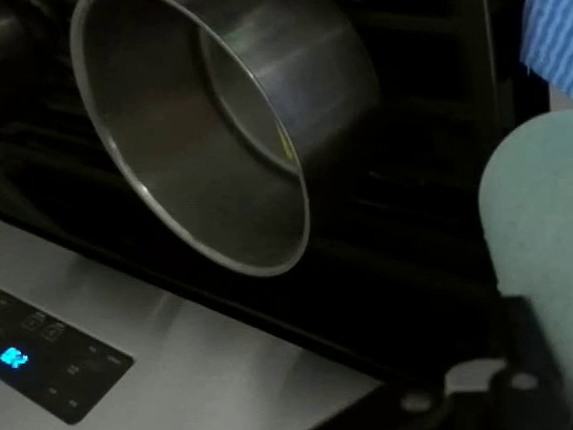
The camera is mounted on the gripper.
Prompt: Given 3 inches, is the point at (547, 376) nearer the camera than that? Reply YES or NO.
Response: NO

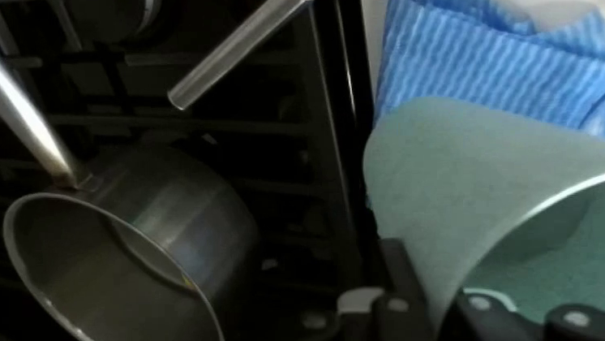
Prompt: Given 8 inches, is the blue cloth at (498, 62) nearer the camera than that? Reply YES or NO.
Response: NO

